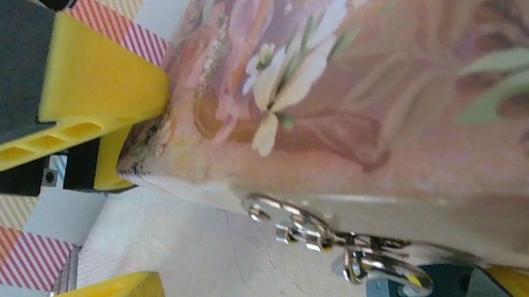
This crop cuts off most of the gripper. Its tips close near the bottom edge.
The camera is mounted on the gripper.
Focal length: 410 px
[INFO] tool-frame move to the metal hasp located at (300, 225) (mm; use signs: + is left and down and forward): (3, -26, -9)
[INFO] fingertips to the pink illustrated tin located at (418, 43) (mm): 63
